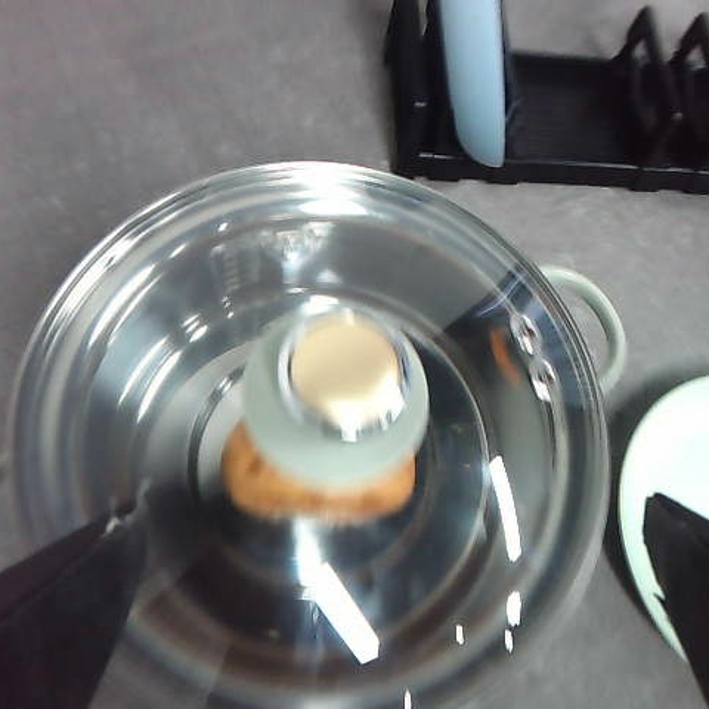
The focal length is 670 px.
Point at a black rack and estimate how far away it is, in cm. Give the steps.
Location: (634, 118)
Opposite edges: (618, 185), (627, 32)
Size in the image = √((627 − 618)² + (185 − 32)²) = 153 px
Actual size ≈ 12.2 cm
Distance = focal length × actual size / size in the image = 670 × 12.2 / 153 = 53.4 cm
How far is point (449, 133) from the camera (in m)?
0.463
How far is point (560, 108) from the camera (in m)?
0.550
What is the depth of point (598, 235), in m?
0.518
